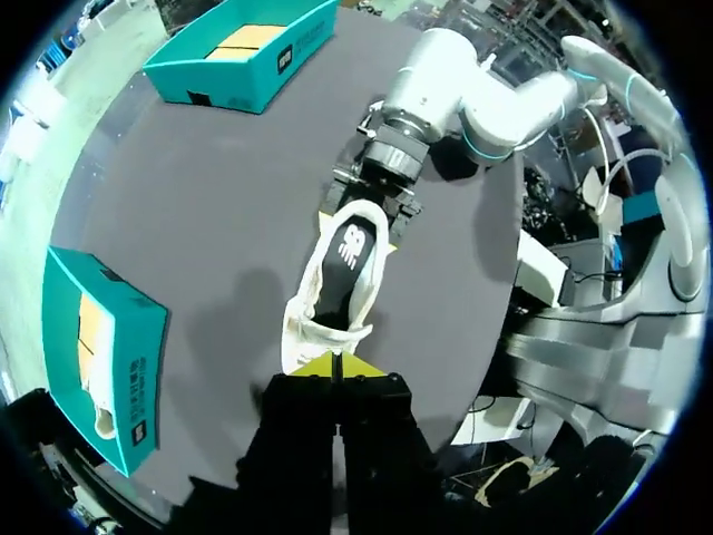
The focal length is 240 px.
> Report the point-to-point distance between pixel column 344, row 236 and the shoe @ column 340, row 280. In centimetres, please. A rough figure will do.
6 centimeters
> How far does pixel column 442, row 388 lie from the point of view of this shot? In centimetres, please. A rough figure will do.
38 centimeters
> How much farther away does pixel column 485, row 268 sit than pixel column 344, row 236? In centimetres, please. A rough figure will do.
8 centimeters
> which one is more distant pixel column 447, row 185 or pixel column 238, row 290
Pixel column 447, row 185
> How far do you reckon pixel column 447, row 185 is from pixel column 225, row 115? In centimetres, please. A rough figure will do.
47 centimeters
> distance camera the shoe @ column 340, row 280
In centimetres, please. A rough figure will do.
34 centimeters
